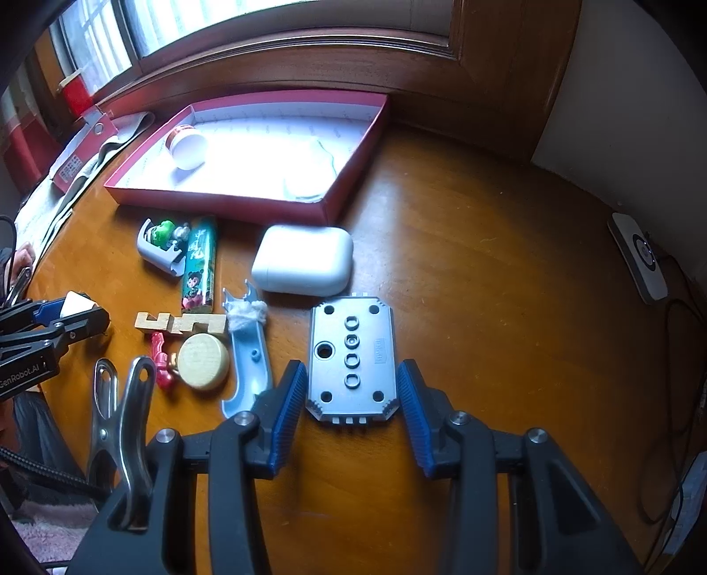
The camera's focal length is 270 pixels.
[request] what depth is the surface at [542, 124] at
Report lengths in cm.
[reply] The surface at [542, 124] sits about 15.9 cm away.
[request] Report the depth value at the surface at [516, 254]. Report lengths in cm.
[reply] 16.3 cm.
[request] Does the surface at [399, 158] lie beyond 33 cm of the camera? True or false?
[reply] false
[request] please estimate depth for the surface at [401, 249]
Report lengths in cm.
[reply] 16.6 cm or so.
